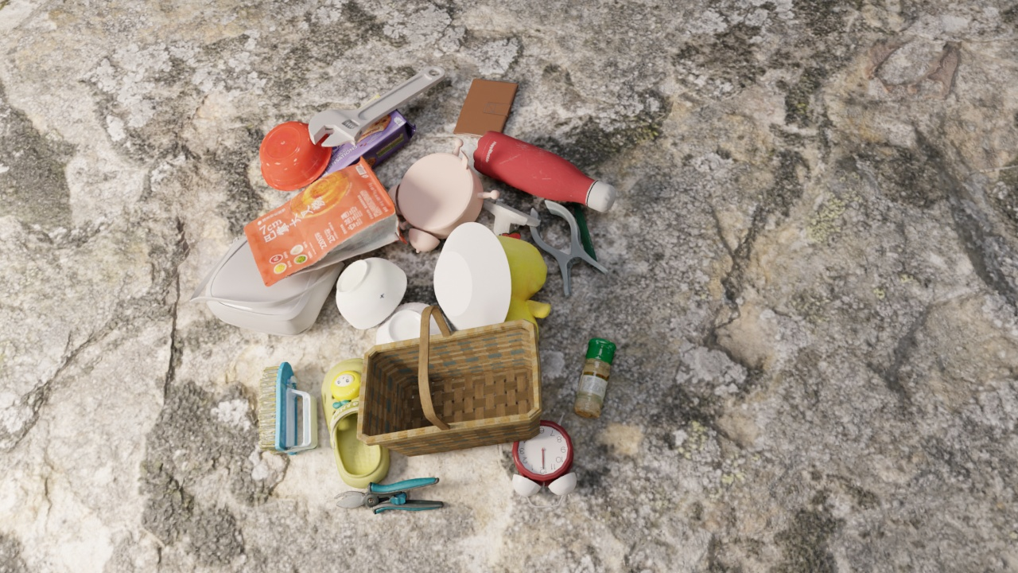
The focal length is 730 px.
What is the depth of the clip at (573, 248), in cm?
112.9
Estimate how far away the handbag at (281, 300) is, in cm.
115.1
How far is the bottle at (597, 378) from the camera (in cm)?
104.0
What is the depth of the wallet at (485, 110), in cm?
126.8
